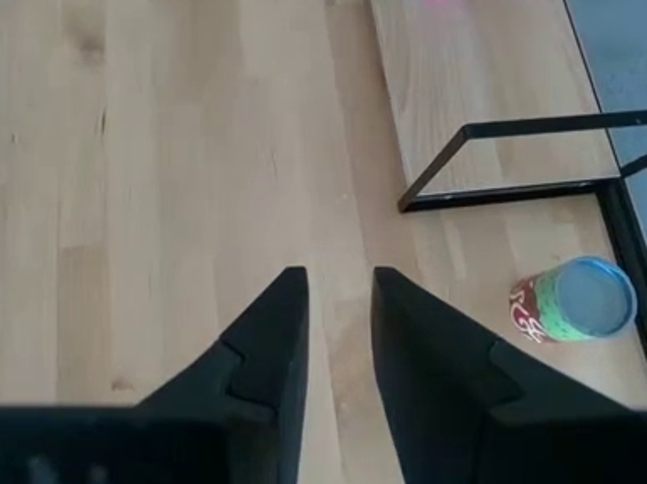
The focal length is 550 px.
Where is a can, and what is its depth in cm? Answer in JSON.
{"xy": [573, 301], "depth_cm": 42.5}
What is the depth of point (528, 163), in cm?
50.1
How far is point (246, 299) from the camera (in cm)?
49.5
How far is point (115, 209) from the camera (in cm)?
51.5
